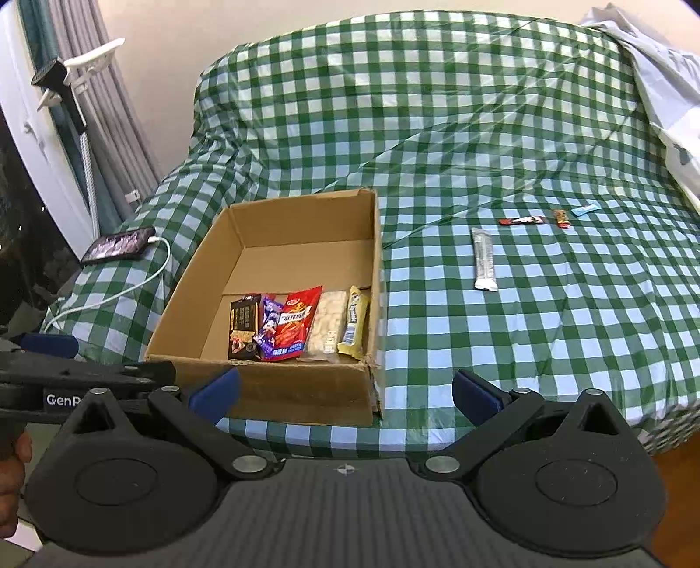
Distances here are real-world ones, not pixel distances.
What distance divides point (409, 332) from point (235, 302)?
0.27 metres

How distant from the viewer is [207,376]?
337 millimetres

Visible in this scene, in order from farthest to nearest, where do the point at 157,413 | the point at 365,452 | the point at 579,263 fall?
the point at 579,263 > the point at 365,452 > the point at 157,413

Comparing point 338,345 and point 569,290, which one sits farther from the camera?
point 569,290

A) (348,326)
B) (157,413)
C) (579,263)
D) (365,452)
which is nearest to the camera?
(157,413)

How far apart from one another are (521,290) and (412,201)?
318 millimetres

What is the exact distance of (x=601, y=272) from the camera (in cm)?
46.1

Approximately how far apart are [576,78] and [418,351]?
0.79 meters

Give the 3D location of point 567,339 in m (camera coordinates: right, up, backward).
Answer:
(0.317, -0.068, -0.389)

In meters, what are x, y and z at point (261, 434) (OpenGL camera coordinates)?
(-0.113, -0.189, -0.398)

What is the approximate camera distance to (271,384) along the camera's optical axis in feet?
1.10

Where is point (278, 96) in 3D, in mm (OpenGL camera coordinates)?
(-168, 482, -692)

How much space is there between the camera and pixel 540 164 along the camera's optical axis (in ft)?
2.08

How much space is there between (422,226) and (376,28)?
494 millimetres

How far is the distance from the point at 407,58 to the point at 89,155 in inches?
34.36

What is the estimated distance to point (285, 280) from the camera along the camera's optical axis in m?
0.55

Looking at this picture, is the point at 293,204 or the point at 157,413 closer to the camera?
the point at 157,413

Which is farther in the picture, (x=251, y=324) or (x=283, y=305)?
(x=283, y=305)

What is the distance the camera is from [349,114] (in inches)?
27.47

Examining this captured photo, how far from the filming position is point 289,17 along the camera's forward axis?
0.67 metres

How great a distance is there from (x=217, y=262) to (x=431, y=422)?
41.9 cm

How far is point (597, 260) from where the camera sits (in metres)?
0.48

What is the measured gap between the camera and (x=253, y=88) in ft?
2.25
